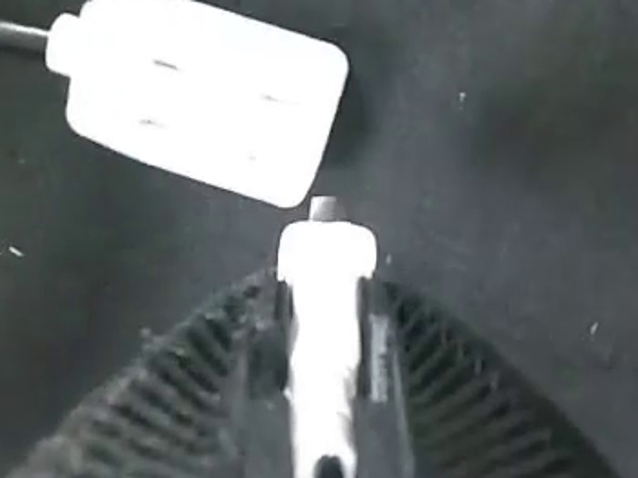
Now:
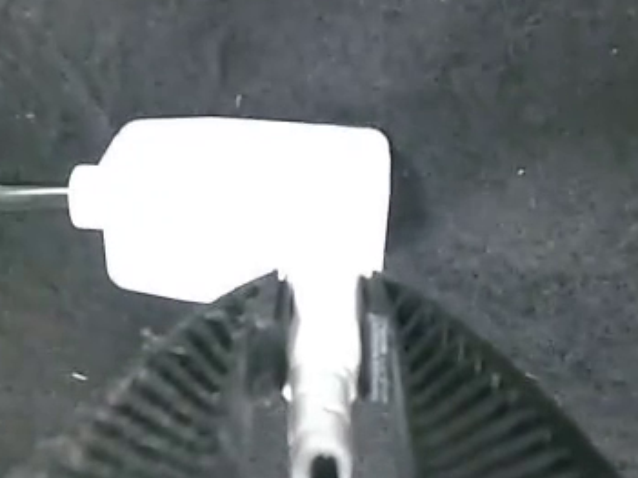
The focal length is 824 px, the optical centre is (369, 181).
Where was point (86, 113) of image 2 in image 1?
out of view
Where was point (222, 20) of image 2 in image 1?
out of view
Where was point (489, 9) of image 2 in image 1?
out of view
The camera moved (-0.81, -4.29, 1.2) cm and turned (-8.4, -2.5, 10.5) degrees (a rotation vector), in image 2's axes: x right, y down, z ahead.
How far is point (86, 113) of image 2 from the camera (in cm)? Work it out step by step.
Match in image 1: out of view, so can't triangulate
Depth ≈ 15.1 cm
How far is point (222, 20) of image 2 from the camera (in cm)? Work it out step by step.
Match in image 1: out of view, so can't triangulate
Depth ≈ 14.0 cm
